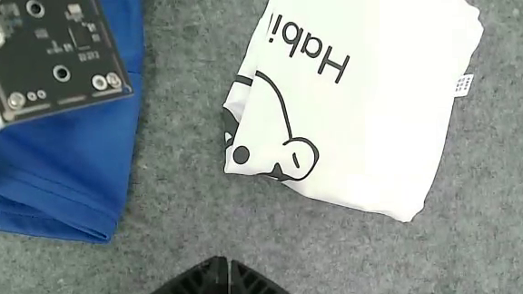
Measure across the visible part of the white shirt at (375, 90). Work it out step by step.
True size ≈ 14.0 cm
Endpoints: (246, 52), (450, 112)
Size in the image = √((450 − 246)² + (112 − 52)²) = 213 px
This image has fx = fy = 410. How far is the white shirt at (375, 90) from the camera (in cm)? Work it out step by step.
Depth = focal length × true size / size in the image = 410 × 14.0 / 213 = 26.9 cm
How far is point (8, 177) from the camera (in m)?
0.213
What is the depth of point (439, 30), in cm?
27.0
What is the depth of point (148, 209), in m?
0.260
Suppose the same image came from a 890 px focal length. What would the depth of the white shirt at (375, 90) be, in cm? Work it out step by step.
Depth = focal length × true size / size in the image = 890 × 14.0 / 213 = 58.5 cm
